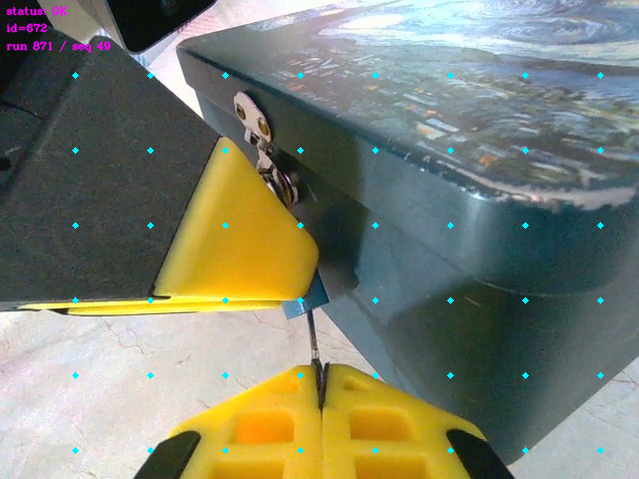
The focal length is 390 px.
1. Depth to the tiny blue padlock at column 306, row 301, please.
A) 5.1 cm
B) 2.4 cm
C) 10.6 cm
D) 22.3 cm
C
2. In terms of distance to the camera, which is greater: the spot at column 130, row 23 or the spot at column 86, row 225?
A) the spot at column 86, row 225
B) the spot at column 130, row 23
B
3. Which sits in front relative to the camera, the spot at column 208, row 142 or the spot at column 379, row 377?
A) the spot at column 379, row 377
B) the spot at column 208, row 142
B
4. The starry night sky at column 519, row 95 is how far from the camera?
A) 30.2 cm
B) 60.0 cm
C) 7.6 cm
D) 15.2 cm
C
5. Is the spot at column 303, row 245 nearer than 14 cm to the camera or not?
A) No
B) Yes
B
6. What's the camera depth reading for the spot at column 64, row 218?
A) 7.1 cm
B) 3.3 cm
A
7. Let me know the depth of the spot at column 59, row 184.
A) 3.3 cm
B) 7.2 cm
B
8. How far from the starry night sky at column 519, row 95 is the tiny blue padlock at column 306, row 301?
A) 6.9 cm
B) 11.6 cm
A
